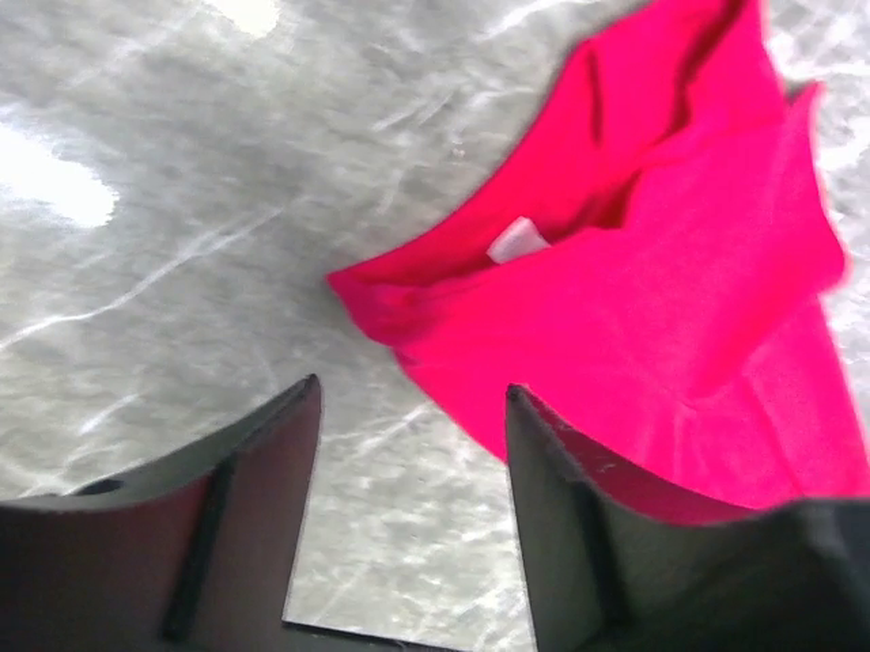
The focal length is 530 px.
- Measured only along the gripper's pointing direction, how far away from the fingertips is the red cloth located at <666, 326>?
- Something like 12.2 centimeters.
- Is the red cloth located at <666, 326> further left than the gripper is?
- No
